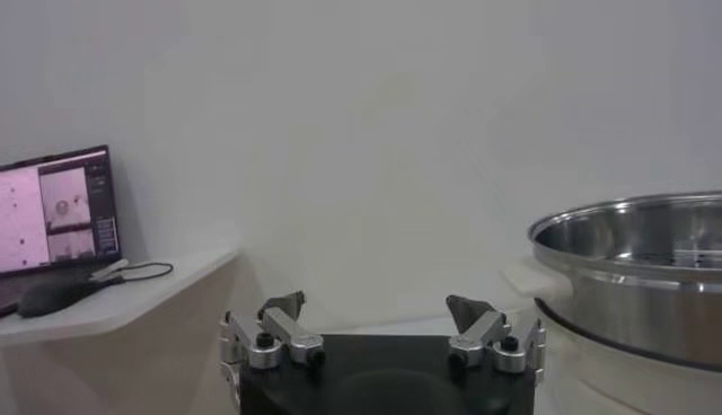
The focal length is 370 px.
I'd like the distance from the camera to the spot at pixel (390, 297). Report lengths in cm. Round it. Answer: 75 centimetres or so.
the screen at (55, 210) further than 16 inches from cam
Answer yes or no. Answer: Yes
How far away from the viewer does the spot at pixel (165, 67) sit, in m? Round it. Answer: Estimated at 0.76 metres.
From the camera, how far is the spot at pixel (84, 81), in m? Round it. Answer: Roughly 0.79 metres from the viewpoint.
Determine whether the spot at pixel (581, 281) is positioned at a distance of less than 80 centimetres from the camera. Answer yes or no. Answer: Yes
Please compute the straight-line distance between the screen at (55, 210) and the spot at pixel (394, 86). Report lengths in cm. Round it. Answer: Just about 76 centimetres.
